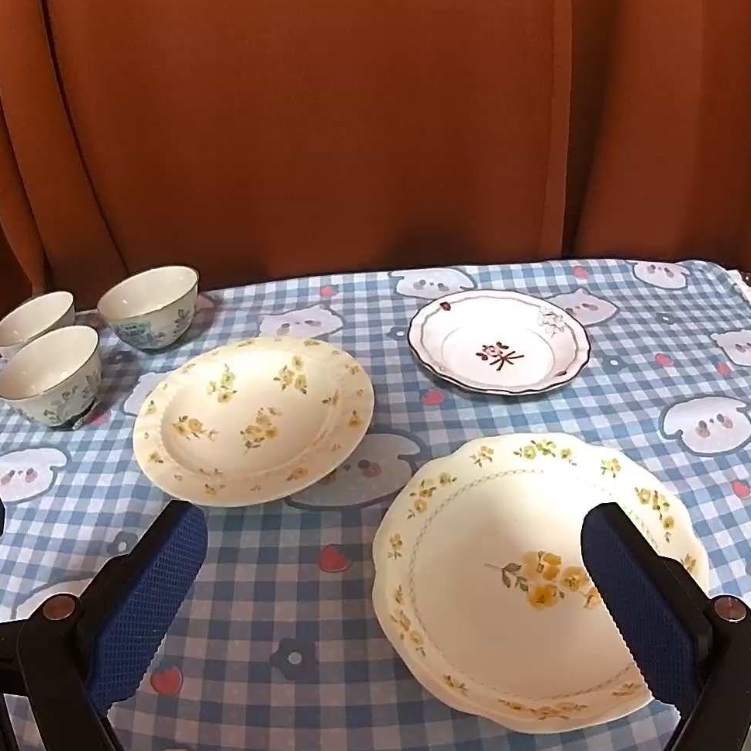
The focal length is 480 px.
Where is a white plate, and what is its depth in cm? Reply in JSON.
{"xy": [483, 340], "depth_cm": 48.7}
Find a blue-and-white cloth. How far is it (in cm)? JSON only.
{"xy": [277, 711], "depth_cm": 21.8}
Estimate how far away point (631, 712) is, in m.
0.174
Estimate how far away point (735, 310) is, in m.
0.542
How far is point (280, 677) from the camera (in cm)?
23.5
